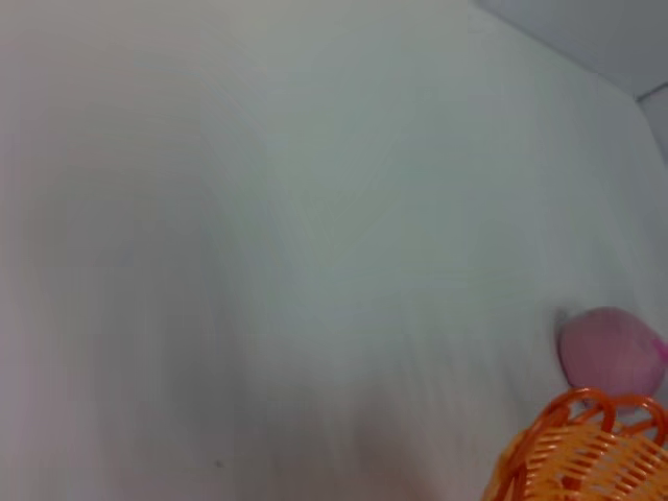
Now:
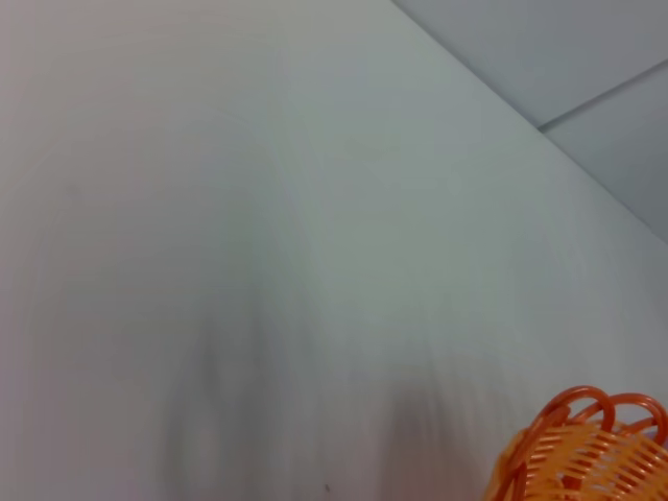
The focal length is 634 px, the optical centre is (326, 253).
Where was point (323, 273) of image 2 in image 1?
[193, 240]
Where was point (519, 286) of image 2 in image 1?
[438, 188]
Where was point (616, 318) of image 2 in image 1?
[556, 191]
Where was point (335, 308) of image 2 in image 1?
[212, 274]
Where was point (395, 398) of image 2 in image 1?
[291, 350]
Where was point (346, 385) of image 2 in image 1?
[230, 353]
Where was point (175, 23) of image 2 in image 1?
out of view
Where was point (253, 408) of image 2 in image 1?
[116, 410]
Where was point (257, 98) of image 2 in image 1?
[88, 53]
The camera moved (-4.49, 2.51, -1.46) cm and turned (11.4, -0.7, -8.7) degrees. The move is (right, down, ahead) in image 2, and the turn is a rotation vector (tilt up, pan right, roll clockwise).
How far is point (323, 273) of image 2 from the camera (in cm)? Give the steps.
In image 1: (193, 240)
Lens distortion: small
Without the rotation = (193, 240) rotated by (-11.4, 0.7, 8.7) degrees = (193, 347)
Parallax in x = 193 - 323 = -130 px
Pixels from centre = 193 - 326 = -133 px
Depth = (focal length * move right - pixels from centre * move ahead) / parallax = (634 * (-4.49) - (-133) * (-1.46)) / (-130) = (-2846.66 - 194.18) / (-130) = -3040.84 / (-130) = 23.4 cm
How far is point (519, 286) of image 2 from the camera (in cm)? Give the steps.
In image 1: (438, 188)
Lens distortion: small
Without the rotation = (438, 188) rotated by (-11.4, 0.7, 8.7) degrees = (445, 332)
Parallax in x = 445 - 519 = -74 px
Pixels from centre = 445 - 326 = 119 px
Depth = (focal length * move right - pixels from centre * move ahead) / parallax = (634 * (-4.49) - 119 * (-1.46)) / (-74) = (-2846.66 - (-173.74)) / (-74) = -2672.92 / (-74) = 36.1 cm
